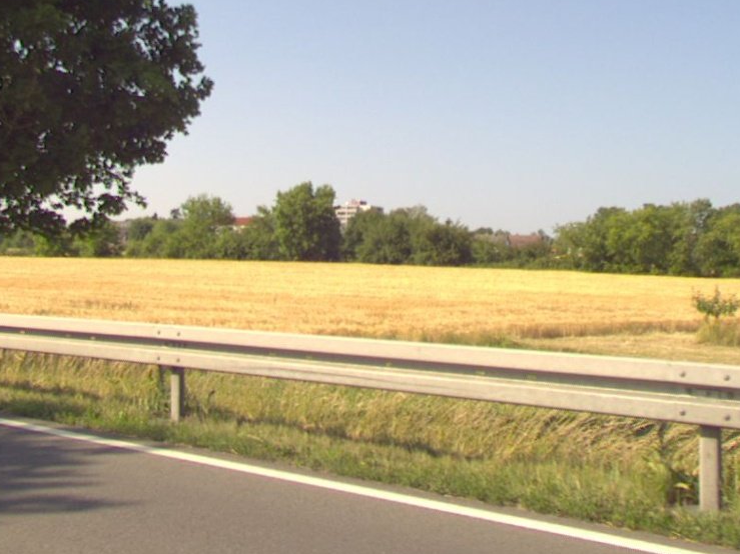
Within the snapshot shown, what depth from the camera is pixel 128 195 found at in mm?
14918

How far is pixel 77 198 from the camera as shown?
14.8 m

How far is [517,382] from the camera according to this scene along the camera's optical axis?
26.2 meters

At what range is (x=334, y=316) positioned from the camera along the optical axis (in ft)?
132

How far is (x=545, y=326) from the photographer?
39.0 metres

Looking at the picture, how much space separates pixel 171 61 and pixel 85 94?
263 centimetres

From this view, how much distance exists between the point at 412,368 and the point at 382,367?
0.86 m

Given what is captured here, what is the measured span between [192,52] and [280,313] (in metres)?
24.7

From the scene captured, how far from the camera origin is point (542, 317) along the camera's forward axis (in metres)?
42.5

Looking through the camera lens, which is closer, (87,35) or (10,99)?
(10,99)

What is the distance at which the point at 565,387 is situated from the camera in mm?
25400

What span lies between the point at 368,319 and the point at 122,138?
75.3 feet

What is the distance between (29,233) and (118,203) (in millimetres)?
1600

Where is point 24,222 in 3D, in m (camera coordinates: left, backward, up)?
(5.47, -15.40, 0.84)

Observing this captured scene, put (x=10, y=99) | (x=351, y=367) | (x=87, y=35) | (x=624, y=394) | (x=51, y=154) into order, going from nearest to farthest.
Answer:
(x=10, y=99) < (x=51, y=154) < (x=87, y=35) < (x=624, y=394) < (x=351, y=367)

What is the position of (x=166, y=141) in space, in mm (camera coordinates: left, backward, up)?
(3384, -16236, 2175)

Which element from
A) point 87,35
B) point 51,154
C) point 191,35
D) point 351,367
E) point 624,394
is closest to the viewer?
point 51,154

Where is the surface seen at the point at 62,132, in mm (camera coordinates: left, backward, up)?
(4549, -14361, 2074)

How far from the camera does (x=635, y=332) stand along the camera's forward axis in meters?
42.2

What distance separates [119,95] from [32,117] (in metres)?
1.45

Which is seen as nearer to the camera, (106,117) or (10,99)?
(10,99)

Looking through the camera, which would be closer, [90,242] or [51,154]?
[51,154]

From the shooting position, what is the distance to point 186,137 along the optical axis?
1753 centimetres
